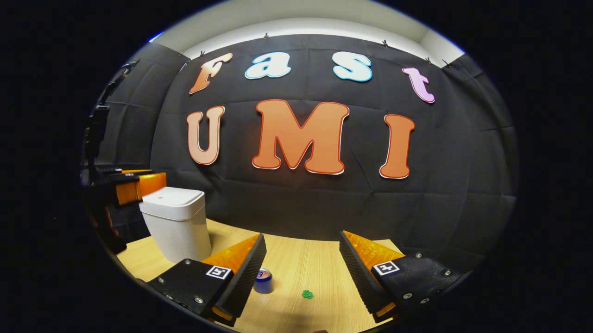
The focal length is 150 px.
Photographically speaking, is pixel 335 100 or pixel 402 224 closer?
pixel 335 100

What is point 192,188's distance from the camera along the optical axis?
2.176 feet

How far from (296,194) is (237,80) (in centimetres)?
68.8

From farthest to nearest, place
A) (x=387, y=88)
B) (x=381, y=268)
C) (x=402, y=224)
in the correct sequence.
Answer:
(x=402, y=224)
(x=387, y=88)
(x=381, y=268)

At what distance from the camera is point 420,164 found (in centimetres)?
52.4

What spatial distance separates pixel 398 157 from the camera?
0.534m

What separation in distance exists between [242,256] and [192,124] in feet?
2.670

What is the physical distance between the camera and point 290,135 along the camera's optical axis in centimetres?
56.4

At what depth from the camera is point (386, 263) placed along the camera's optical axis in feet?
0.214

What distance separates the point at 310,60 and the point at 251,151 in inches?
22.52

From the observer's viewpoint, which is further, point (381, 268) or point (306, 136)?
point (306, 136)

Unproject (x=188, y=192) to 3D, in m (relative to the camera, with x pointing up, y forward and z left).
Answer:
(-0.089, 0.424, 0.399)

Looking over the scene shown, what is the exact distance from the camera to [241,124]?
57.6cm

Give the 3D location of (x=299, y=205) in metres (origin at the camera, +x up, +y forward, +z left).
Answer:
(-0.169, 0.619, -0.010)

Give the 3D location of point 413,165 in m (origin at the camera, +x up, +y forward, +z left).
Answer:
(0.028, 0.531, -0.536)

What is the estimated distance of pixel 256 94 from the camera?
554 mm

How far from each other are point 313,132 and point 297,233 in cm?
52.9

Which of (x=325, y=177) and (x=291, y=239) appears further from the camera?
(x=291, y=239)

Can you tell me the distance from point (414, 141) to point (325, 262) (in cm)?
72.8

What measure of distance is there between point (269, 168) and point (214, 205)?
1.322ft

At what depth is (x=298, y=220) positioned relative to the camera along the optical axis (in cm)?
63.8

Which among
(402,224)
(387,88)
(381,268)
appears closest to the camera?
(381,268)

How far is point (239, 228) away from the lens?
0.700 metres
